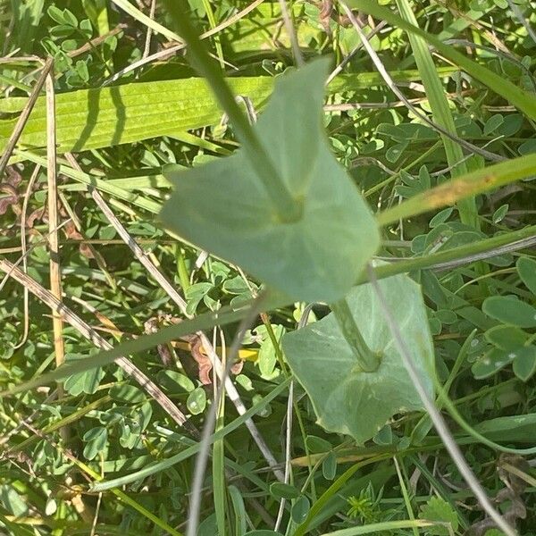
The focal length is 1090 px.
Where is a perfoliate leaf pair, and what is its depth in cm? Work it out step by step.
Pixel: (255, 218)
Edge pixels: (277, 80), (302, 298)
Size in pixels = √((302 − 277)² + (298 − 80)²) = 219 px
Real size ≈ 3.7 cm
Depth = focal length × real size / size in pixels = 1090 × 3.7 / 219 = 18.4 cm
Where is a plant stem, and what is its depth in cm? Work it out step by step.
Pixel: (355, 337)
Edge pixels: (335, 302), (373, 371)
Size in pixels = √((373 − 335)² + (371 − 302)²) = 79 px
Real size ≈ 1.6 cm
Depth = focal length × real size / size in pixels = 1090 × 1.6 / 79 = 22.1 cm
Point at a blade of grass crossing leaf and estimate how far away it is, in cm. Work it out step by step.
Pixel: (195, 447)
Edge pixels: (91, 489), (289, 382)
Size in pixels = √((289 − 91)² + (489 − 382)²) = 225 px
Real size ≈ 5.1 cm
Depth = focal length × real size / size in pixels = 1090 × 5.1 / 225 = 24.7 cm
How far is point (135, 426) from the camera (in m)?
0.274
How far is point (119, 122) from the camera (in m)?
0.290
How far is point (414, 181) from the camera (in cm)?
25.3
